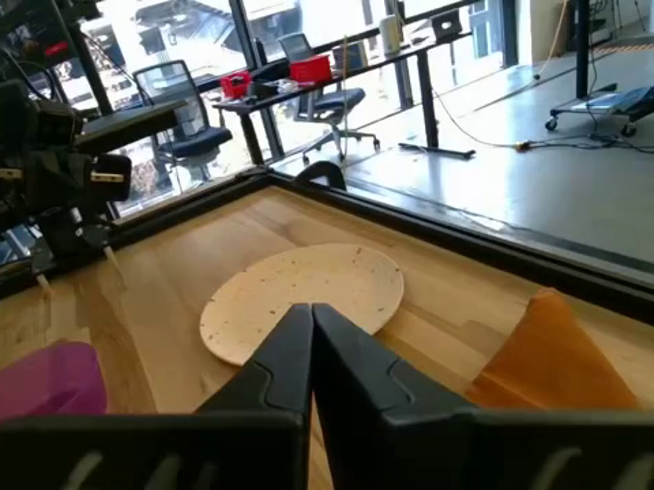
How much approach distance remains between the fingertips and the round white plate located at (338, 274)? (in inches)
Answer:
13.8 inches
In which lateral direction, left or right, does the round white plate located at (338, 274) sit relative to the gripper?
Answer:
right
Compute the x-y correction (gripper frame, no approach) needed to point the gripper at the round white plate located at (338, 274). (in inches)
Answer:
2.5 inches right, 5.7 inches down
